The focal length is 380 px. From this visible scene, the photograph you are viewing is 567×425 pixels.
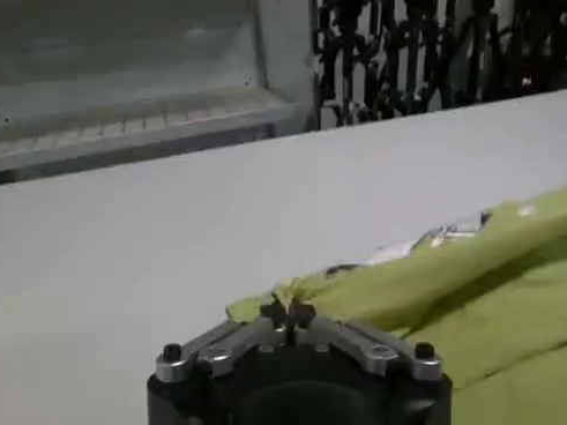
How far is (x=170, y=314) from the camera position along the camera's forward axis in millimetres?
272

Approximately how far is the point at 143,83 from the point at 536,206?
124.1cm

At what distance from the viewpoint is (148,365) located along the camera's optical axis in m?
0.23

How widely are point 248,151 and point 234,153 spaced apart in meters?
0.02

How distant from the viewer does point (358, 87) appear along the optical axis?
1.23 meters

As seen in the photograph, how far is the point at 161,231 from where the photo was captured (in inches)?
15.07

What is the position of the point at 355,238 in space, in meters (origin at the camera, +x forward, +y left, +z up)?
(0.347, -0.064, -0.023)

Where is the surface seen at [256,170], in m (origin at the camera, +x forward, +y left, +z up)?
(0.511, 0.036, 0.056)

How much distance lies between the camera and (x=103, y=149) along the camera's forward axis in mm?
954

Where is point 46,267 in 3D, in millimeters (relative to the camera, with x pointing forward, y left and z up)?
(338, 219, -51)

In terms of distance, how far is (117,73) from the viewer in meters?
1.23

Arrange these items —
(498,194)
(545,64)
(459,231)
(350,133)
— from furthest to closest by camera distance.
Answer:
(545,64)
(350,133)
(498,194)
(459,231)

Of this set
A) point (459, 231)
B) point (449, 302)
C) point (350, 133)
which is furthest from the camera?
point (350, 133)

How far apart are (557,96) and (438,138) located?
0.34 meters

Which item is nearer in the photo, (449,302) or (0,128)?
(449,302)

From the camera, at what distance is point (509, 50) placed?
139.4 centimetres

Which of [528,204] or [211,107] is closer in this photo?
[528,204]

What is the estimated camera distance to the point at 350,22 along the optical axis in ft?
3.88

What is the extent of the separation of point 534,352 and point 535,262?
0.309 ft

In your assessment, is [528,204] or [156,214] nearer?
[528,204]

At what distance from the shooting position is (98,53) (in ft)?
3.90

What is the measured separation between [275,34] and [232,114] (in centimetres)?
47.9

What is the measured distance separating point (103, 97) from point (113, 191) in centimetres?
92.4
